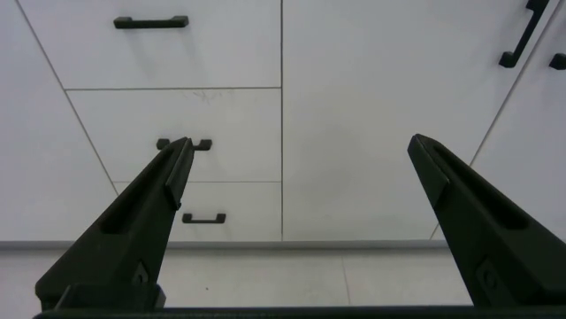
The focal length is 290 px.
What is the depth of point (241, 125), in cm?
54.1
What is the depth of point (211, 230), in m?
0.734
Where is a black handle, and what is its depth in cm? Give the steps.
Pixel: (125, 22)
Endpoints: (114, 23), (187, 22)
Apparent size = √((187 - 114)² + (23 - 22)²) = 73 px
Real size ≈ 10.5 cm
Distance = focal length × real size / apparent size = 290 × 10.5 / 73 = 41.7 cm
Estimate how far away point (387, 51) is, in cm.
45.6
